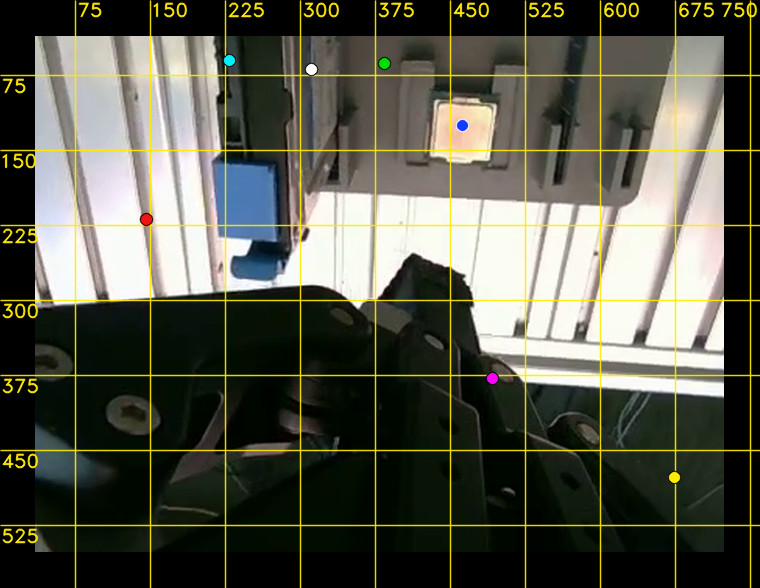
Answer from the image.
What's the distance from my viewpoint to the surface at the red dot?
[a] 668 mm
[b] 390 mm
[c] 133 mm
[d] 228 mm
b
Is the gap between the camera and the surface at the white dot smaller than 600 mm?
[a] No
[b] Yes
b
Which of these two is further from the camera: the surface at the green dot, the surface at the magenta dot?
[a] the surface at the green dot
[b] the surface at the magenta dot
a
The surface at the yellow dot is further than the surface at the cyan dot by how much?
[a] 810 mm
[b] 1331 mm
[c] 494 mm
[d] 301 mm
b
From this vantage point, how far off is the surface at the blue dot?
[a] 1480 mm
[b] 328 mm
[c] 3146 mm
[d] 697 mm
b
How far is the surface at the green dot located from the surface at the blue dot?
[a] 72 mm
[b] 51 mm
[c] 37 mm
b
